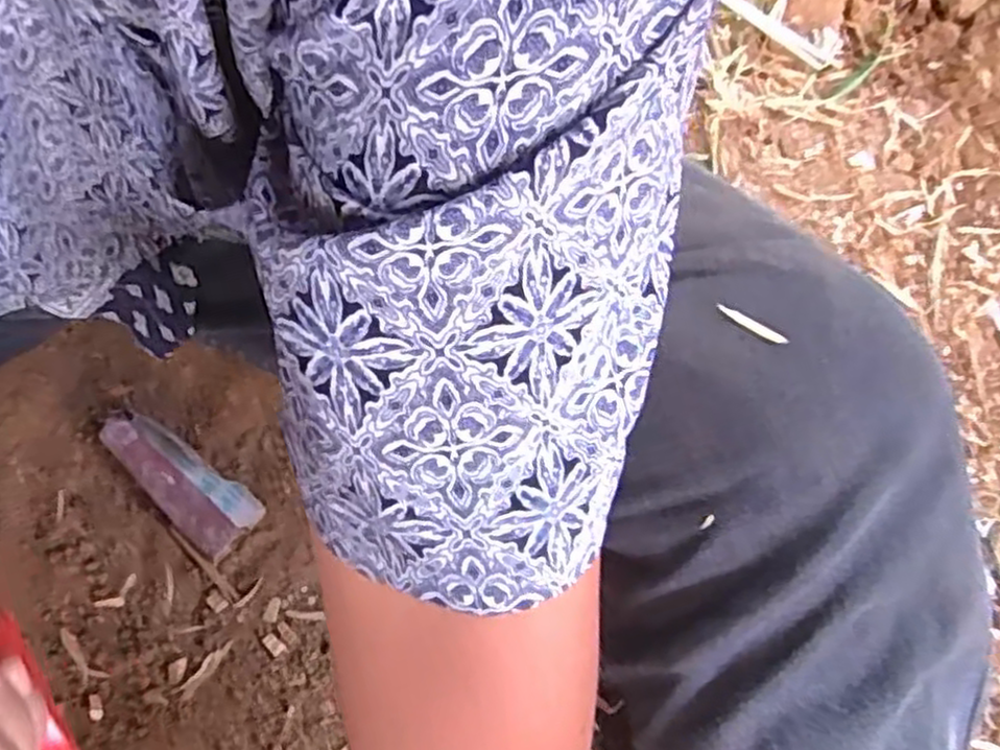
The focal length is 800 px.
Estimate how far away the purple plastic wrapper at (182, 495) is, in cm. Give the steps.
Edges: (112, 414), (239, 538)
Physical size: about 10.1 cm
Size in pixels = sqrt((239 - 112)^2 + (538 - 414)^2) = 177 px
Distance = focal length * physical size / size in pixels = 800 * 10.1 / 177 = 45.6 cm
